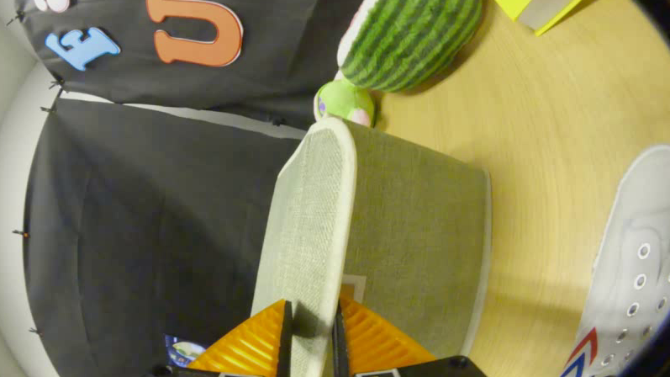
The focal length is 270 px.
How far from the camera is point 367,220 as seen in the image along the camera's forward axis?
15.9 cm

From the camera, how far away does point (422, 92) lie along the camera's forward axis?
396mm

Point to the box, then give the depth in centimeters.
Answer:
(418, 244), 17.7 centimeters

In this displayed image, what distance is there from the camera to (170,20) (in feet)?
1.576

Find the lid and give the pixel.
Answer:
(304, 244)

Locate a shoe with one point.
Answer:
(636, 277)

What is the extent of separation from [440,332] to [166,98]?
3.589 ft

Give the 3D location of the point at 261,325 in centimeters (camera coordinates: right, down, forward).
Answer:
(-3.2, 7.2, 10.5)

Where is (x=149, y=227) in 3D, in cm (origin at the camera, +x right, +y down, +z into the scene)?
(-72.2, 17.9, 86.9)

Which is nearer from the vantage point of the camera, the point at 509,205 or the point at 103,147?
the point at 509,205

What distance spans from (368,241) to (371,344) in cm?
7.6

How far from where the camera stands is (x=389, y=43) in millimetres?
286

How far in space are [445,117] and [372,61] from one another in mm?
131

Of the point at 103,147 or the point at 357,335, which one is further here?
the point at 103,147

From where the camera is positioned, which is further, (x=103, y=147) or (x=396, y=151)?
(x=103, y=147)

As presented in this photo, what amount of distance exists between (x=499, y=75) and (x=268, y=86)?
705 mm

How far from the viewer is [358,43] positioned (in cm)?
30.7

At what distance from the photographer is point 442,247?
0.624 ft

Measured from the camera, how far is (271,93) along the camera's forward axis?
81.8 cm

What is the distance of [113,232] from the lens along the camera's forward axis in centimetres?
80.3
